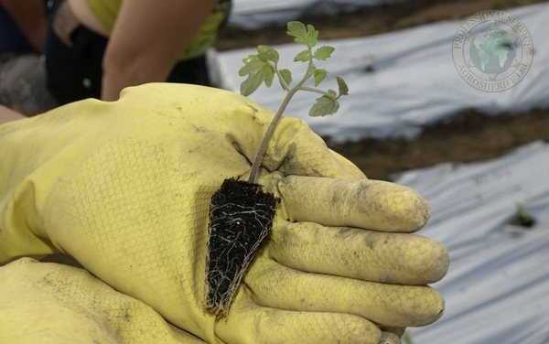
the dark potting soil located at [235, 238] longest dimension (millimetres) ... 66
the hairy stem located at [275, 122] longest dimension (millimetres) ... 74
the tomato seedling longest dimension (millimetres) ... 149
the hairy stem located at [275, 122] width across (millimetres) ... 3
